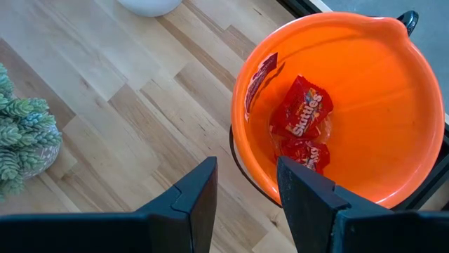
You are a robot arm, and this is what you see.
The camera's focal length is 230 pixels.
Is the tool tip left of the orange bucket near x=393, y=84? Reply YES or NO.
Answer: YES
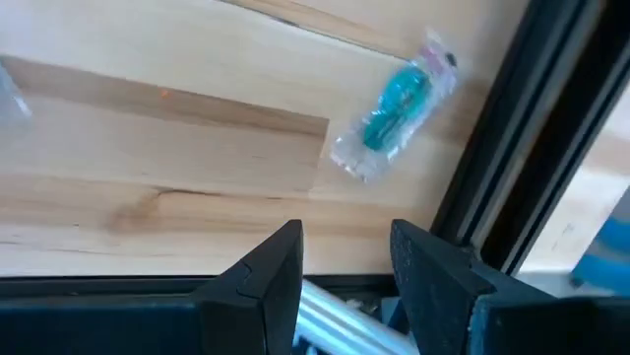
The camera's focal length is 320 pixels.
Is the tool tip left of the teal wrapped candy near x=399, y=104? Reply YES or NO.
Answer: YES
